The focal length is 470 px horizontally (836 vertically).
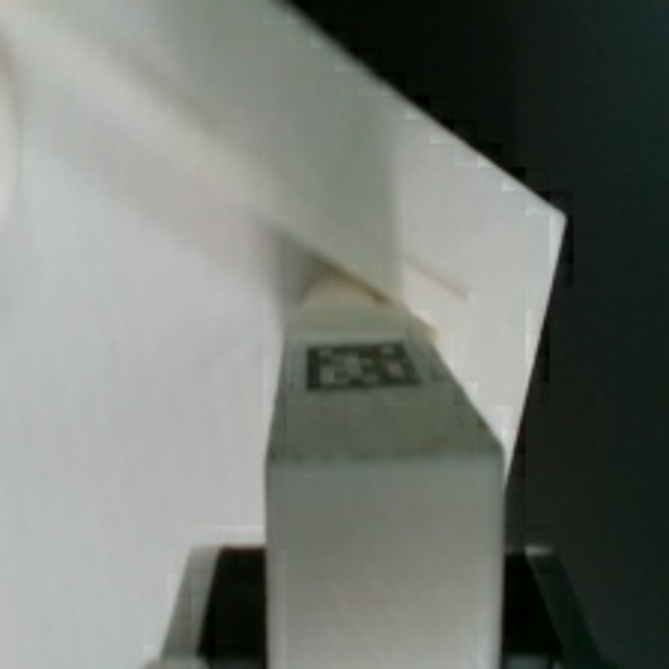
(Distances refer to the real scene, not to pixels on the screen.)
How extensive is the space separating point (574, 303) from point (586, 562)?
0.052m

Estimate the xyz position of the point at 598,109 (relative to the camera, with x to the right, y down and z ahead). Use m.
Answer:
(0.081, -0.038, 0.147)

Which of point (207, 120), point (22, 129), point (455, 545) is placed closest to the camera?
point (455, 545)

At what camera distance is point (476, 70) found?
143 millimetres

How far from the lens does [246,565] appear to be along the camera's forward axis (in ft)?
0.261

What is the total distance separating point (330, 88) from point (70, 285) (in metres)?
0.086

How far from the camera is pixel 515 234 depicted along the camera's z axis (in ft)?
0.396

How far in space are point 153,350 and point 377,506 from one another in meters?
0.105

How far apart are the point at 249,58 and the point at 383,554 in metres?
0.076

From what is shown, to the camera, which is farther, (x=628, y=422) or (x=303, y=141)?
(x=628, y=422)

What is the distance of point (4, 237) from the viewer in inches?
5.39

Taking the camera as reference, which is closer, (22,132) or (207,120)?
(207,120)

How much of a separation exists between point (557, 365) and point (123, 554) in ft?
0.473

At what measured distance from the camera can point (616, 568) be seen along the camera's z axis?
0.165 metres

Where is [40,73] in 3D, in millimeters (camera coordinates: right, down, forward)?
(-84, -41, 133)

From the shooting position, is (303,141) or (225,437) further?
(225,437)

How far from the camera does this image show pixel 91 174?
0.450ft

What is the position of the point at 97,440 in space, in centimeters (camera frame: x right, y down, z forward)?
(-7.5, 1.9, 14.7)

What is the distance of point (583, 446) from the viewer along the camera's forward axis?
15.9 centimetres

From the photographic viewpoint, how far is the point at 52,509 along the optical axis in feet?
0.486

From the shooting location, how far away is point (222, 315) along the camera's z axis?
0.475ft

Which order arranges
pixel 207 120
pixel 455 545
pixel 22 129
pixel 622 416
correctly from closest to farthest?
pixel 455 545, pixel 207 120, pixel 22 129, pixel 622 416

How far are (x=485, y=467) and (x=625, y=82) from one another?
0.122m
